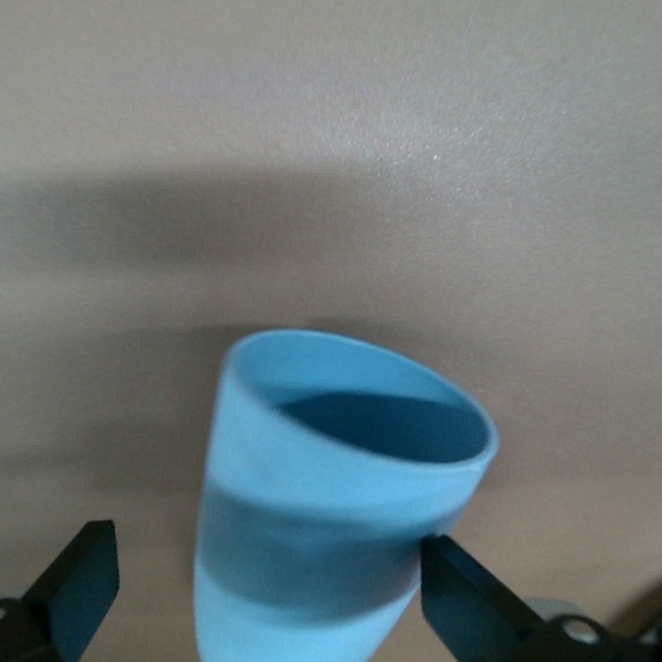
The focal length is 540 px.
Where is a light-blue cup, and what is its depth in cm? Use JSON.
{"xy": [348, 454], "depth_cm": 12.0}
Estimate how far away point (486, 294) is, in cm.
17.3
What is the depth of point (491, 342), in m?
0.18
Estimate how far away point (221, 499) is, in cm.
14.0
